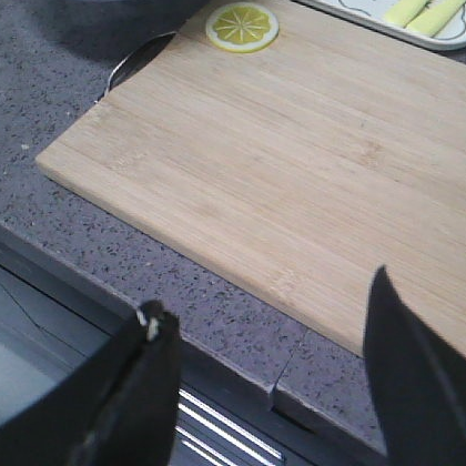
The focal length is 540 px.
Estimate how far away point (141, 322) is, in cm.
10.0
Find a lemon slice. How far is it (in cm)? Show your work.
Pixel: (242, 27)
Edge pixels: (205, 27), (279, 27)
Apparent size = 279 - 205 = 74 px
Real size ≈ 5.8 cm
Distance from the camera = focal length × real size / apparent size = 540 × 5.8 / 74 = 42.3 cm
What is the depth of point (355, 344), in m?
0.291
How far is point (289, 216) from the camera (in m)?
0.333
